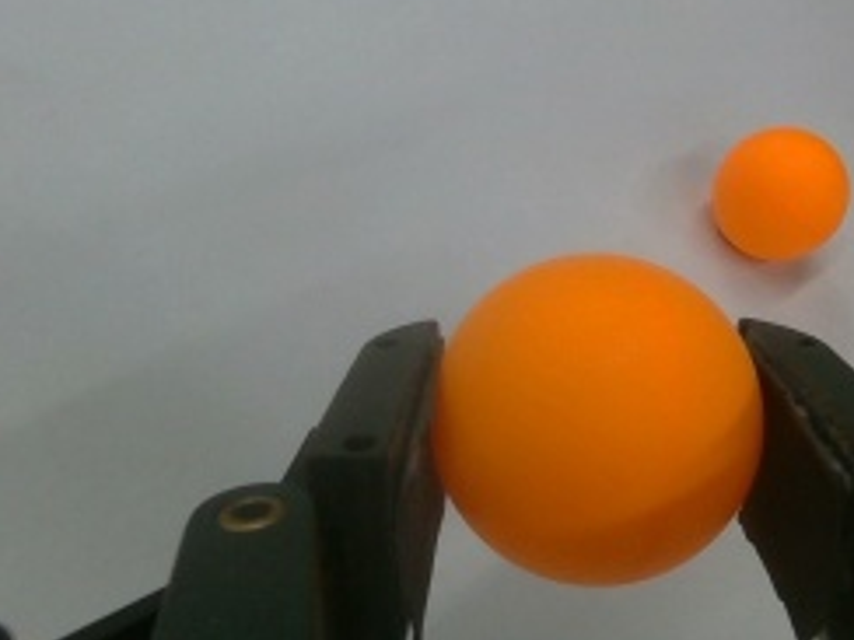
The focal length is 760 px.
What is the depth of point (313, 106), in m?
0.227
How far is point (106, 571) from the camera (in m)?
0.149
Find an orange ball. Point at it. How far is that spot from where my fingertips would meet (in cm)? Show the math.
Where the fingertips would meet: pixel (579, 386), depth ≈ 11.4 cm
Orange ball: pixel (600, 393), depth ≈ 7.4 cm
Forward = object depth - fingertip depth = 7.4 - 11.4 = -4.0 cm
Right of the fingertips ≈ -0.1 cm
Down from the fingertips ≈ -0.2 cm
Distance = √(forward² + right² + down²) = √((-4.0)² + (-0.1)² + (-0.2)²) = 4.0 cm
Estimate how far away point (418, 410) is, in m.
0.083
